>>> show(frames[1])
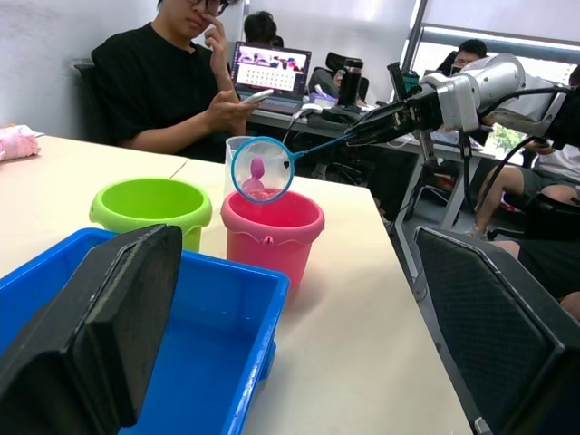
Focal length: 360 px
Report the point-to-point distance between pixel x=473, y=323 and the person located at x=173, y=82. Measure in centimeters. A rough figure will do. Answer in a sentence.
The actual distance between pixel x=473, y=323 and the person located at x=173, y=82 is close to 109cm.

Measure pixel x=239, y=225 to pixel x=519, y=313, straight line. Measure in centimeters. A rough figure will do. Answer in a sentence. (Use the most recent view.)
Going straight from pixel x=239, y=225 to pixel x=519, y=313 covers 31cm.

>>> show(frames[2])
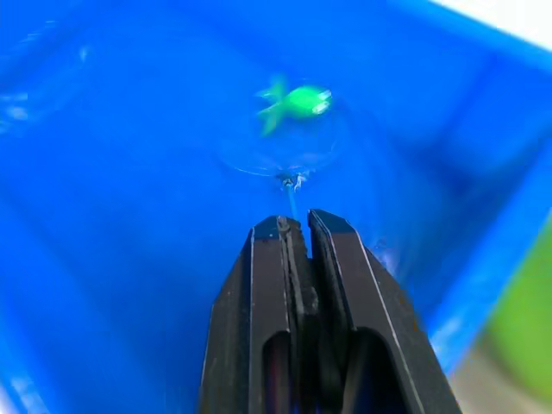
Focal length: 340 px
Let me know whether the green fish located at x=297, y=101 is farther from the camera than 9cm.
yes

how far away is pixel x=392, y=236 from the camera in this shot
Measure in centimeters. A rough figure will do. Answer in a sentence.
Looking through the camera, pixel x=392, y=236 is about 15cm away.

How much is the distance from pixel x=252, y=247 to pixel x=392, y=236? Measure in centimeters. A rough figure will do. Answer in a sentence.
A straight line from pixel x=252, y=247 to pixel x=392, y=236 would be 10cm long.

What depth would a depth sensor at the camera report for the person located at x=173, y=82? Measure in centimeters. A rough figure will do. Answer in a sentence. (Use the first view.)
Relative to the camera, the person located at x=173, y=82 sits at a depth of 102cm.

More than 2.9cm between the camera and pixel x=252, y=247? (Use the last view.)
yes

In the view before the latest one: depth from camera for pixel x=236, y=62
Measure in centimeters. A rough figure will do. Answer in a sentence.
The camera is separated from pixel x=236, y=62 by 151cm.

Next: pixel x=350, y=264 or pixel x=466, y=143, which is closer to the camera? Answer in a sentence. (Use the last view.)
Between pixel x=350, y=264 and pixel x=466, y=143, the lens is nearest to pixel x=350, y=264.

